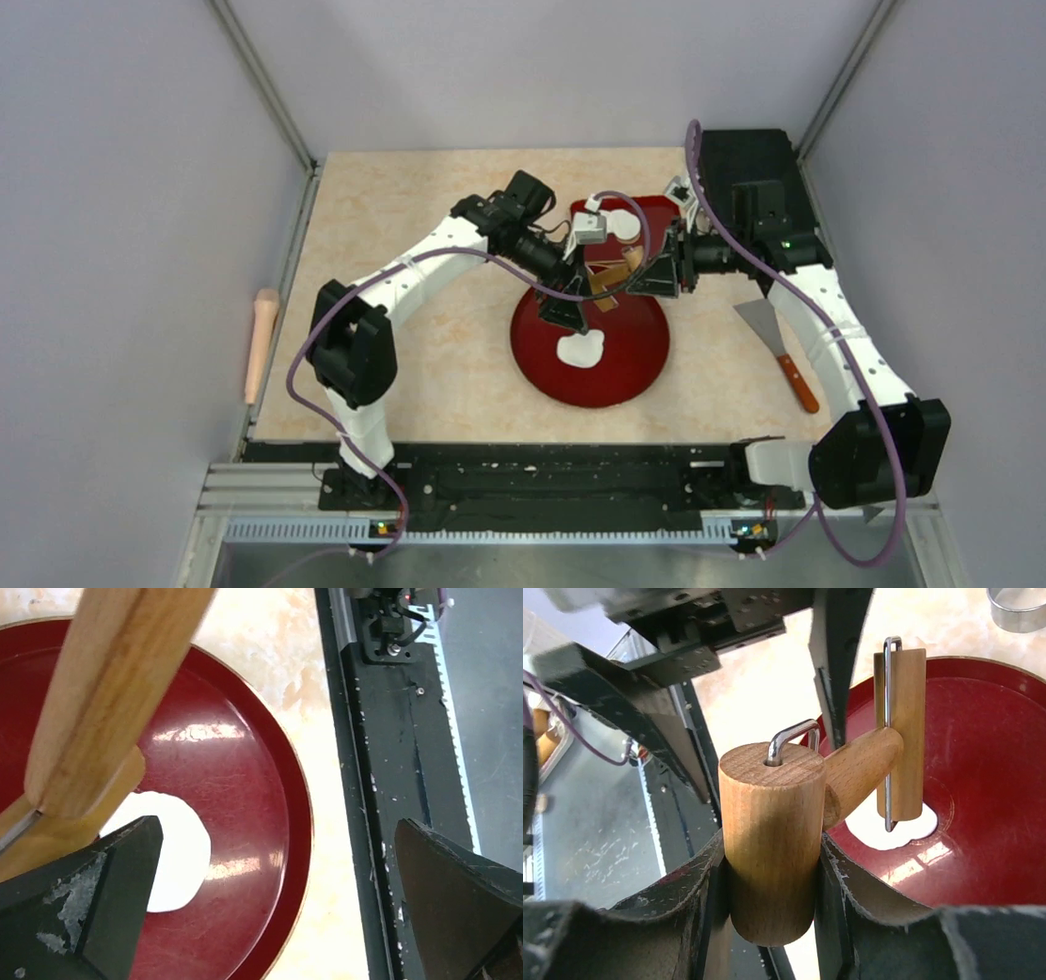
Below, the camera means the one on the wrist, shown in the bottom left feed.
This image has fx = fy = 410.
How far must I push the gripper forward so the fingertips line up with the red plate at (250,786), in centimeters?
13.2cm
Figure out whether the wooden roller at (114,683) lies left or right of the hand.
Left
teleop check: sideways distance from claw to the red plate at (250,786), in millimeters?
Left: 20mm
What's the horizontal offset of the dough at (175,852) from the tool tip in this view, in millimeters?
Left: 73mm
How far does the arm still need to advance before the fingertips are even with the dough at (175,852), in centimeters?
6.9cm
